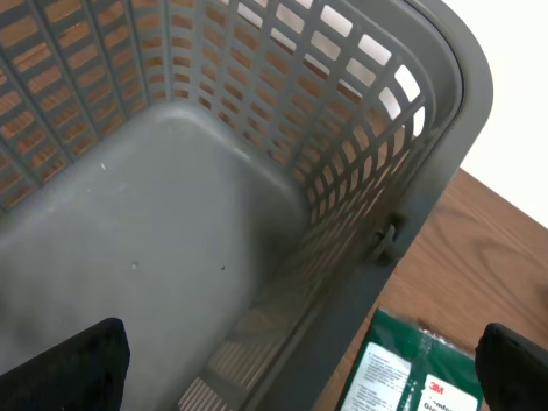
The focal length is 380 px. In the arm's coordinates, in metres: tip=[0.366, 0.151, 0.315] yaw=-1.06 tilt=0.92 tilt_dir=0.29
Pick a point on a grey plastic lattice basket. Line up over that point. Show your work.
Grey plastic lattice basket: pixel (284, 114)
Spot straight below the gripper: (213, 371)
Error right in the picture: about 0.039 m
Error up in the picture: about 0.241 m
Picture right, in the arm's axes = (cos(yaw), sin(yaw)) = (cos(-1.06), sin(-1.06)) = (0.489, -0.872)
Picture up, in the arm's axes = (-sin(yaw), cos(yaw)) = (0.872, 0.489)
Move = error right * picture right + error up * picture up = 0.039 * (0.489, -0.872) + 0.241 * (0.872, 0.489) = (0.229, 0.084) m
Target = tip + move = (0.366, 0.151) + (0.229, 0.084) = (0.595, 0.235) m
Length of the move = sqrt(0.229^2 + 0.084^2) = 0.244 m
Lined up before moving (within 0.02 m)? 0.244 >= 0.02, so no
